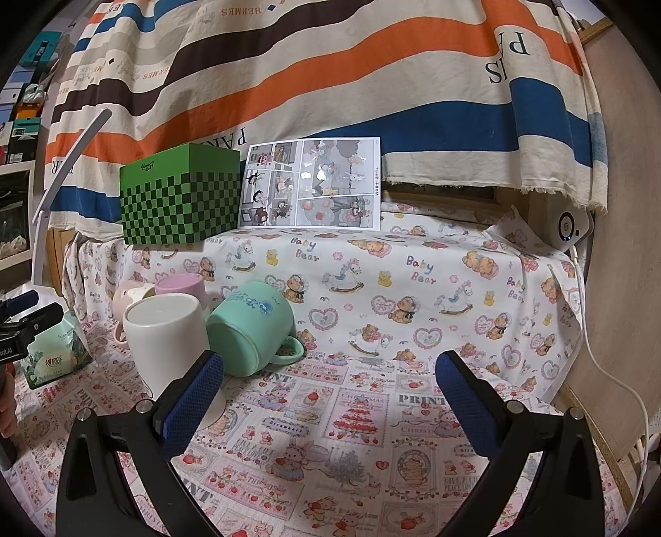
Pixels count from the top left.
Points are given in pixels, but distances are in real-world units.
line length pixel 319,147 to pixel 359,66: 15.9 cm
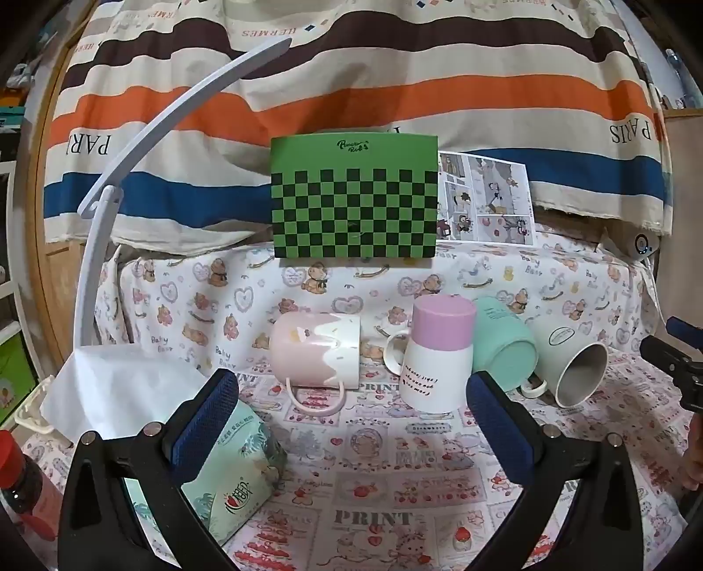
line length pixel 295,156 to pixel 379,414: 27.2 cm
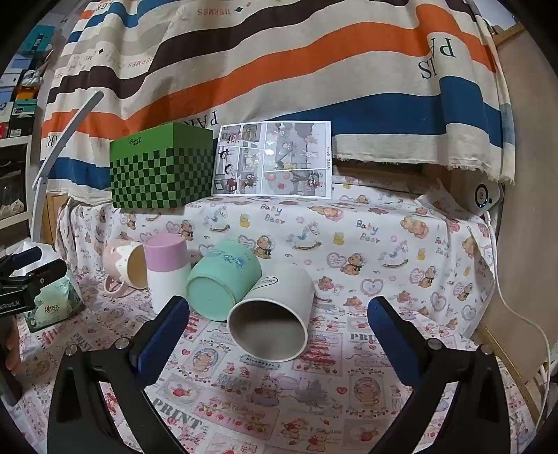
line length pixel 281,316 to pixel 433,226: 25.2 cm
